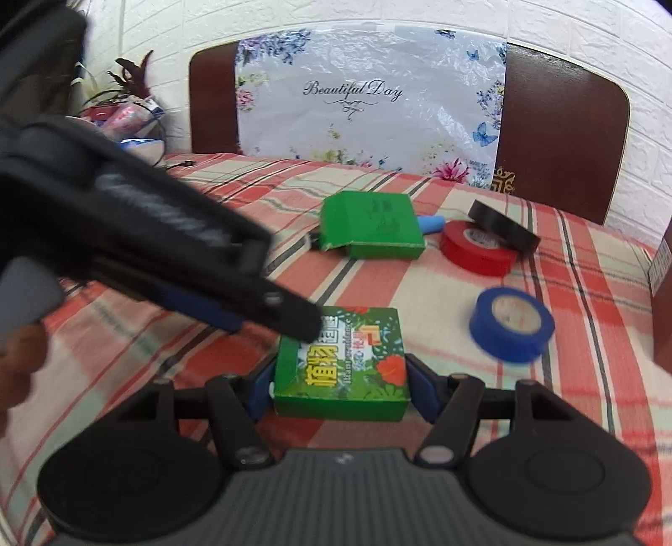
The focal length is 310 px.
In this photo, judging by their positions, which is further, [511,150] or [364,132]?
[364,132]

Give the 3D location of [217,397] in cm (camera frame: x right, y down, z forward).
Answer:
(-3.5, 2.9, 7.8)

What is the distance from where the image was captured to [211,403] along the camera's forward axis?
75 mm

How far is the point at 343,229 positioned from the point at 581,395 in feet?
0.653

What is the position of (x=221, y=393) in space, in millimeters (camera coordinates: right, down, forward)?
(-34, 29, 81)

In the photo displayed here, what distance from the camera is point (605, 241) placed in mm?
290

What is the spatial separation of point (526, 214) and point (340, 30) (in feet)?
1.292

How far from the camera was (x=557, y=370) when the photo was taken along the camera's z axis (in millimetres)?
155

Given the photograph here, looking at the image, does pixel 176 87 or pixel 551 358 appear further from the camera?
pixel 176 87

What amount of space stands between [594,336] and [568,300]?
42mm

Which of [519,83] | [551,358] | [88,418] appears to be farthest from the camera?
[519,83]

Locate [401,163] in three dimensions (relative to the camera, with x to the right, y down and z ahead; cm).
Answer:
(9.0, -20.0, 45.8)

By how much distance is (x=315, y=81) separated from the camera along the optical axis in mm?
432

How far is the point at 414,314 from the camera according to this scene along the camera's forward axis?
0.638 feet

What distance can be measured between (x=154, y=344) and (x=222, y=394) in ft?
0.365

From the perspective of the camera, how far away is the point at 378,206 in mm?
246

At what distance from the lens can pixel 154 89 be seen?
1.904ft

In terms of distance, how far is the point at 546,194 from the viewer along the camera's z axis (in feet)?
1.250

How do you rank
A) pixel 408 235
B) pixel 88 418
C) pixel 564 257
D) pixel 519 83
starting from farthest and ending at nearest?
pixel 519 83, pixel 564 257, pixel 408 235, pixel 88 418

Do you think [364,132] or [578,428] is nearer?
[578,428]

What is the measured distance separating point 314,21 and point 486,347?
1.801 ft

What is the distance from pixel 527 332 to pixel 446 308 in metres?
0.058

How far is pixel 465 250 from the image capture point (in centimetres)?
23.7
